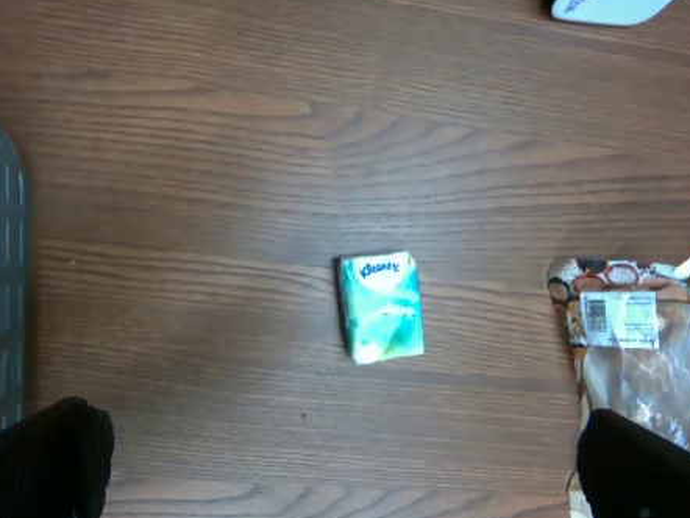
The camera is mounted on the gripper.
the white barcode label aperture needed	0.059m
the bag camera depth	0.399m
